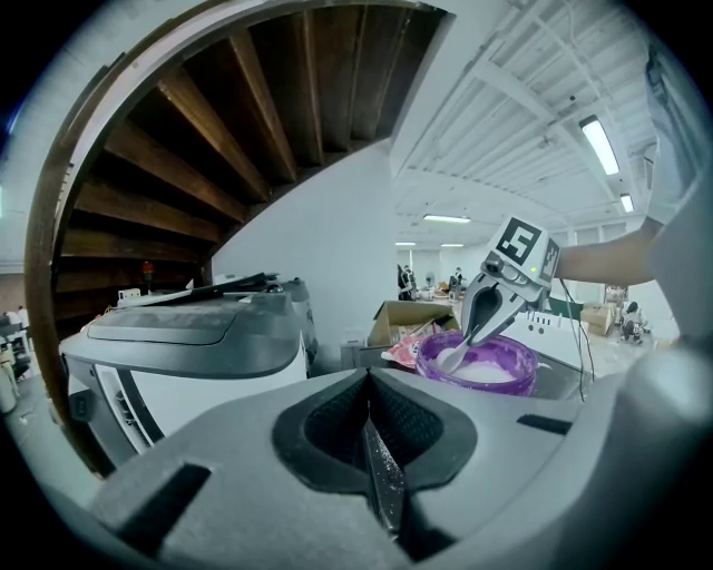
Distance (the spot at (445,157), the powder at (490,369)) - 2.52 metres.
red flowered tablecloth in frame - No.
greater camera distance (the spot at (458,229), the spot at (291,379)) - The spot at (458,229).
